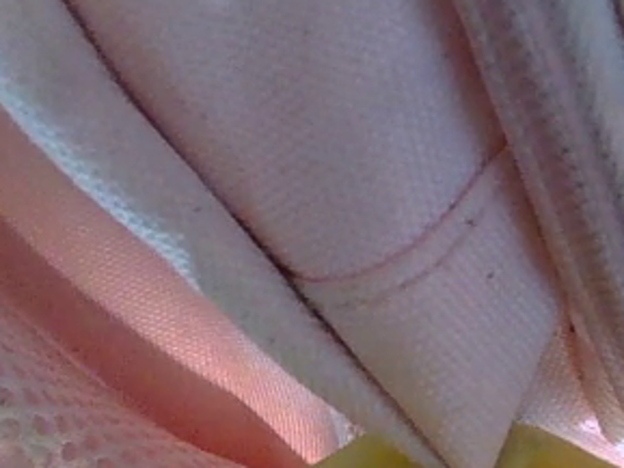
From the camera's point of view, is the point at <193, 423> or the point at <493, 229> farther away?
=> point at <193, 423>
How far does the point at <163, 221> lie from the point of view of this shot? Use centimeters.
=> 7.7
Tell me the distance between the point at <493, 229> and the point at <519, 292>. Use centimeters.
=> 0.7
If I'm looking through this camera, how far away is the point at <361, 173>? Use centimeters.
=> 7.4
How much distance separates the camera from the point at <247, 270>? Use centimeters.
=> 7.8
